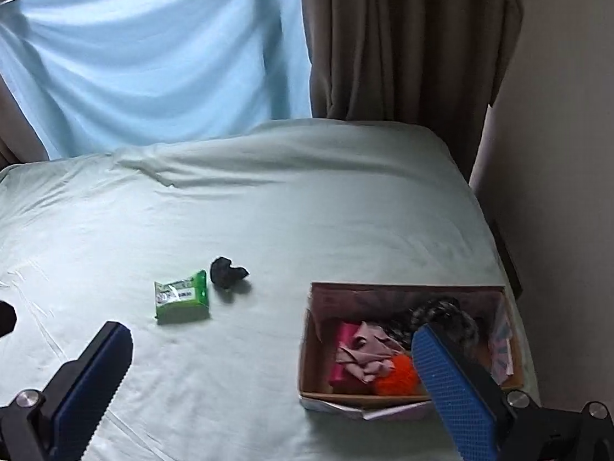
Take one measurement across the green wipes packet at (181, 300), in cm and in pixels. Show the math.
True size ≈ 7.7 cm
Edge pixels: (180, 280), (183, 322)
Size in pixels = √((183 - 180)² + (322 - 280)²) = 42 px
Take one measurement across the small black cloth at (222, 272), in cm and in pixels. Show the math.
True size ≈ 6.7 cm
Edge pixels: (211, 262), (237, 286)
Size in pixels = √((237 - 211)² + (286 - 262)²) = 35 px
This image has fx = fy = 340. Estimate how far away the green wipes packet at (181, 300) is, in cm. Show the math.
Depth = focal length · true size / size in pixels = 340 · 7.7 / 42 = 62.3 cm
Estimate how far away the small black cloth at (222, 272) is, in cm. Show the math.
Depth = focal length · true size / size in pixels = 340 · 6.7 / 35 = 65.1 cm
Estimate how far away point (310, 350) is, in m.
0.44
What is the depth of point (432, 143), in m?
0.78
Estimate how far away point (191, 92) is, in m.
1.07
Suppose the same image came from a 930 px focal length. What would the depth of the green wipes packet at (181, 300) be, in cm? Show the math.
Depth = focal length · true size / size in pixels = 930 · 7.7 / 42 = 170.5 cm
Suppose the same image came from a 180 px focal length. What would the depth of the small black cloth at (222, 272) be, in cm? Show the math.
Depth = focal length · true size / size in pixels = 180 · 6.7 / 35 = 34.5 cm
